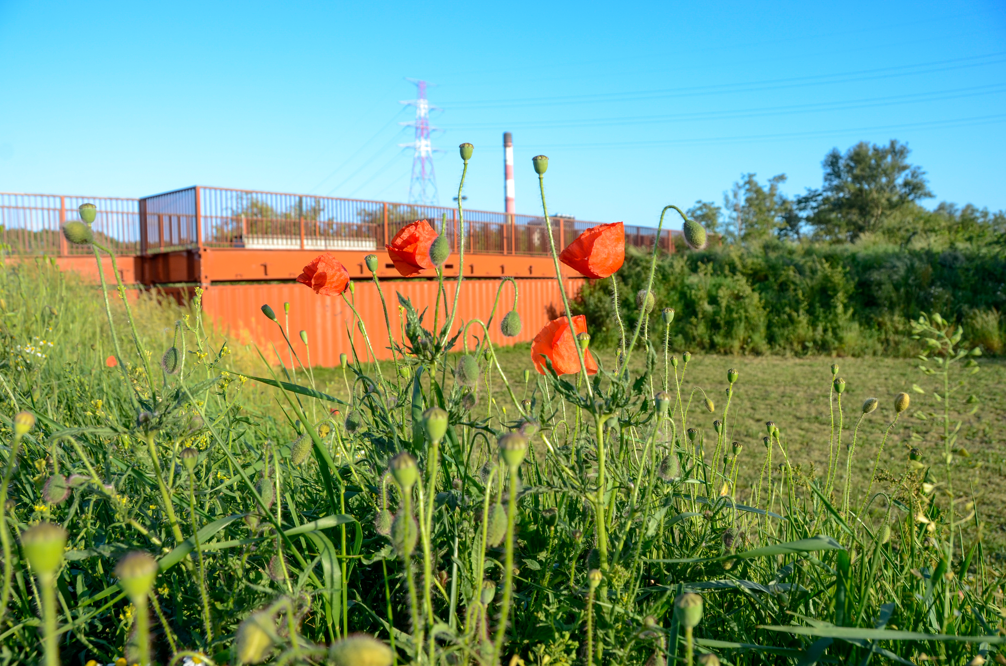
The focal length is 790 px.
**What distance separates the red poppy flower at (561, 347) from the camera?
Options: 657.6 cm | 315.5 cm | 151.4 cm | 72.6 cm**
72.6 cm

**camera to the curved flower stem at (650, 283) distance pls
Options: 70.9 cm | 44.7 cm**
70.9 cm

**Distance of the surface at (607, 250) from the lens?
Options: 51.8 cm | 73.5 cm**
73.5 cm

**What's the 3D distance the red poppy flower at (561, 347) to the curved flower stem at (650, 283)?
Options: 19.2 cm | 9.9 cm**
9.9 cm

